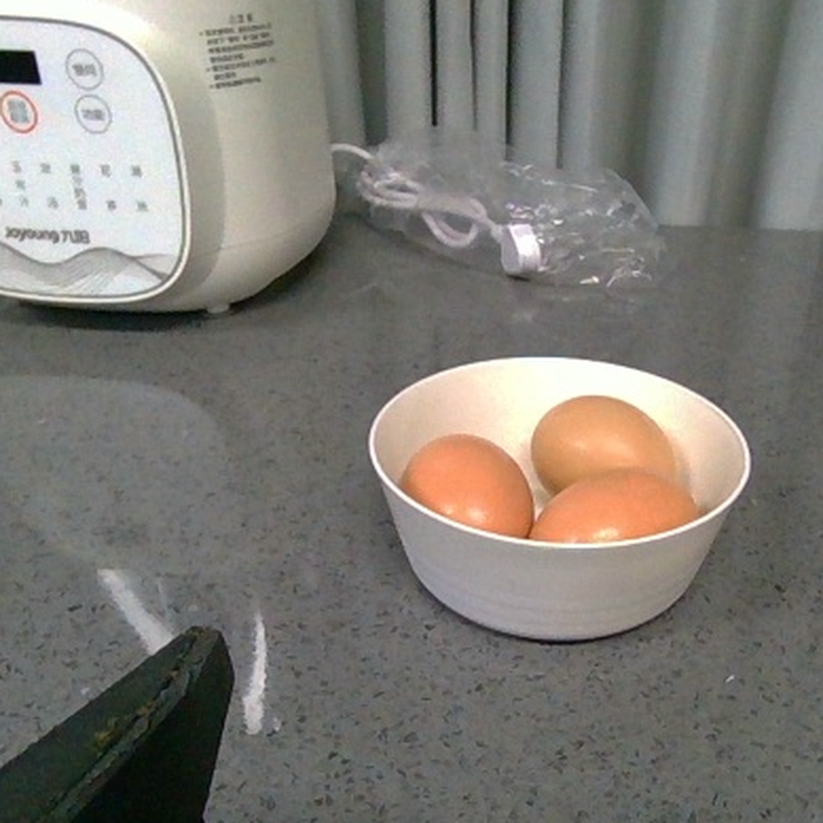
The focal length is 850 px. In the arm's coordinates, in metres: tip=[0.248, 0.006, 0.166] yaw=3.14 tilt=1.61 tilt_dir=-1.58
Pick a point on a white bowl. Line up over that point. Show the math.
White bowl: pixel (521, 587)
Where the gripper would land: below the picture
Error right in the picture: about 0.000 m
Error up in the picture: about 0.110 m
Picture right, in the arm's axes = (cos(yaw), sin(yaw)) = (cos(3.14), sin(3.14)) = (-1.000, 0.002)
Picture up, in the arm's axes = (-sin(yaw), cos(yaw)) = (-0.002, -1.000)
Move = error right * picture right + error up * picture up = 0.000 * (-1.000, 0.002) + 0.110 * (-0.002, -1.000) = (0.000, -0.110) m
Goal = tip + move = (0.248, 0.006) + (0.000, -0.110) = (0.248, -0.104) m
Length of the move = sqrt(0.000^2 + (-0.110)^2) = 0.110 m
Already lined up (within 0.02 m)? 0.110 >= 0.02, so no
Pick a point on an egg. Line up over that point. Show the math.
Egg: pixel (466, 477)
Where the gripper would land: below the picture
Error right in the picture: about -0.015 m
Error up in the picture: about 0.147 m
Picture right, in the arm's axes = (cos(yaw), sin(yaw)) = (cos(3.14), sin(3.14)) = (-1.000, 0.002)
Picture up, in the arm's axes = (-sin(yaw), cos(yaw)) = (-0.002, -1.000)
Move = error right * picture right + error up * picture up = -0.015 * (-1.000, 0.002) + 0.147 * (-0.002, -1.000) = (0.015, -0.147) m
Goal = tip + move = (0.248, 0.006) + (0.015, -0.147) = (0.263, -0.141) m
Length of the move = sqrt(0.015^2 + (-0.147)^2) = 0.148 m
Already lined up (within 0.02 m)? 0.148 >= 0.02, so no
